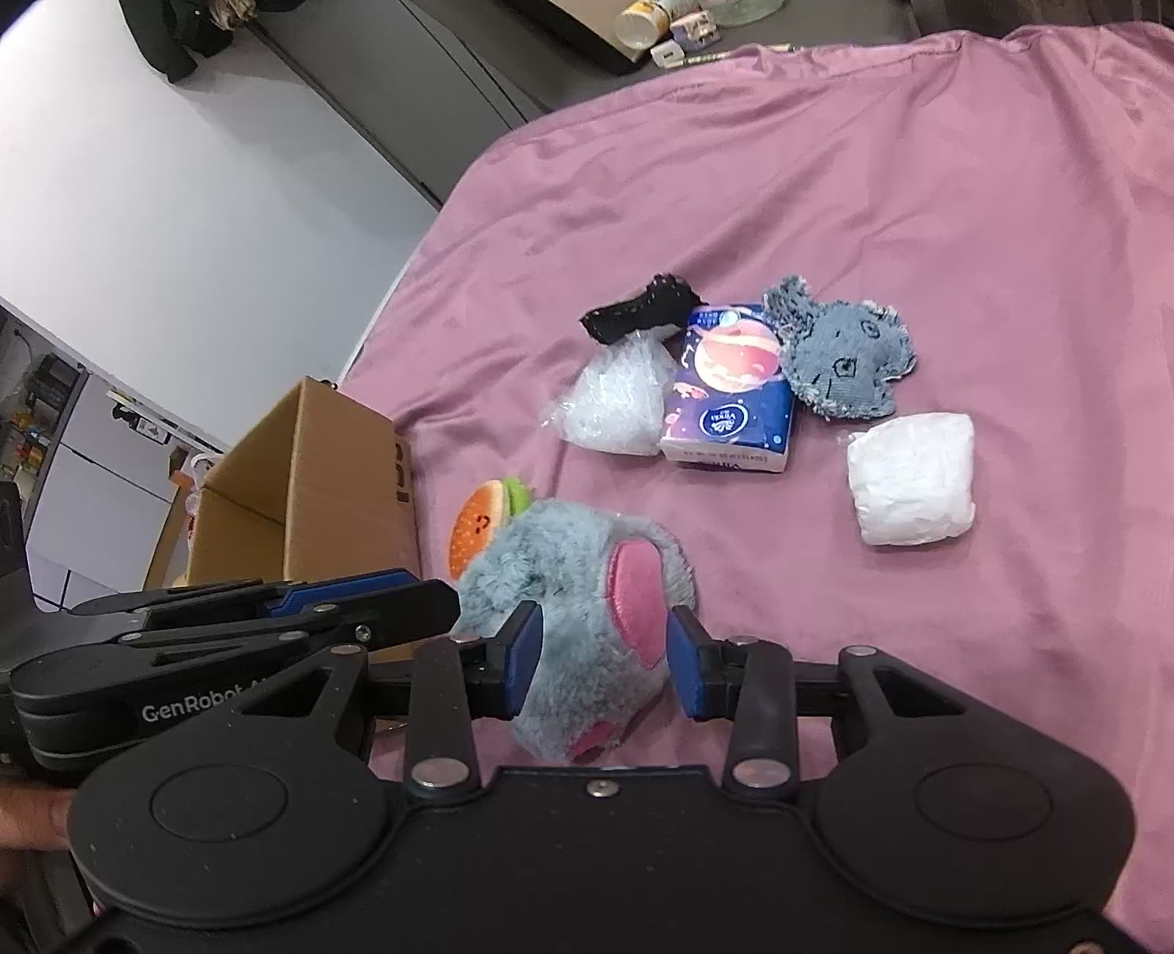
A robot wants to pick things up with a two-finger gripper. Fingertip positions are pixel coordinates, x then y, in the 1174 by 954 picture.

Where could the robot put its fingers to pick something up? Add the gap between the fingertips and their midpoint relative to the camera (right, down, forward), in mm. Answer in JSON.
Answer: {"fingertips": [[831, 499], [1004, 487]], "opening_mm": 68, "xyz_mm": [113, 3, 174]}

